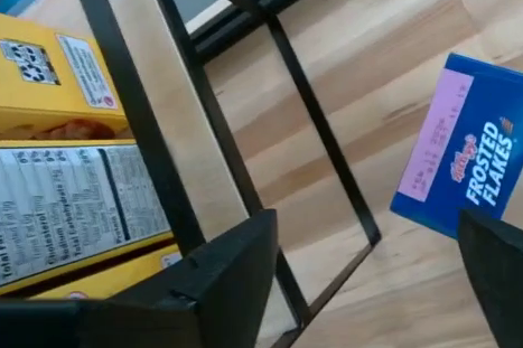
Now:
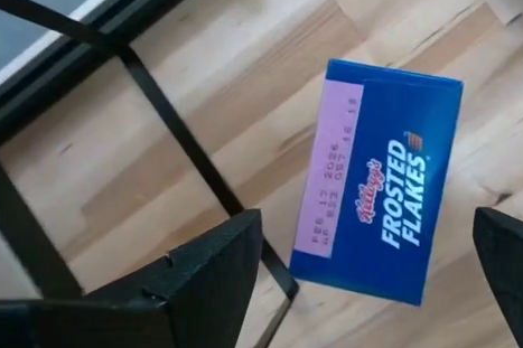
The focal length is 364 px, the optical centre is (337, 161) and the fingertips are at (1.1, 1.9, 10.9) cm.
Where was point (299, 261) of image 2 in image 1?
[400, 201]
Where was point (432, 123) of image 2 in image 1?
out of view
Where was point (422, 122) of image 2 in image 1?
[516, 112]
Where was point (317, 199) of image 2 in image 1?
[422, 157]
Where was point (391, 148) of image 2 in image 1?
[486, 128]
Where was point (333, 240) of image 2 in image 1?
[428, 189]
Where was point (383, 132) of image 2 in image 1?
[483, 115]
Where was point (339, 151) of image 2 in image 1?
[445, 124]
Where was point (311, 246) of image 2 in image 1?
[411, 191]
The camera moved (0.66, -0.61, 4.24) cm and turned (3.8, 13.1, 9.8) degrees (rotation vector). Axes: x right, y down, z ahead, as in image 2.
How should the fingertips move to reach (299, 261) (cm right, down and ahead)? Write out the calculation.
In image 1: (400, 201)
Lens distortion: small
With the camera's turn undone = (400, 201) rotated by (-3.8, -13.1, -9.8) degrees = (325, 221)
Shift in y = 221 − 261 = -40 px
Pixels from centre = 221 − 161 = 60 px
Depth = (focal length × move down − pixels from centre × move ahead) ÷ shift = (364 × (-0.61) − 60 × 4.24) ÷ (-40) = (-222.04 − 254.4) ÷ (-40) = -476.44 ÷ (-40) = 11.9 cm
Right of the camera = (x − centre x) × depth ÷ focal length = (299 − 337) × 11.9 ÷ 364 = -1.2 cm
Down from the camera = (y − centre y) × depth ÷ focal length = (261 − 161) × 11.9 ÷ 364 = 3.3 cm
From the fingertips = (right, down, depth) − fingertips = (-1.2, 3.3, 11.9) − (1.1, 1.9, 10.9) = (-2.3, 1.4, 1.0) cm
If I closed now, would that point be between the fingertips? maybe
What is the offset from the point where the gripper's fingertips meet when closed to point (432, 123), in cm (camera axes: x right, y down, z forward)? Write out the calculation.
In image 1: out of view, so can't triangulate
Depth by eye ≈ 11.2 cm
Right of the camera = (x − centre x) × depth ÷ focal length = (432 − 337) × 11.2 ÷ 364 = 2.9 cm
Down from the camera = (y − centre y) × depth ÷ focal length = (123 − 161) × 11.2 ÷ 364 = -1.2 cm
From the fingertips = (right, down, depth) − fingertips = (2.9, -1.2, 11.2) − (1.1, 1.9, 10.9) = (1.8, -3.1, 0.3) cm
If I closed now, would that point be between the fingertips? no
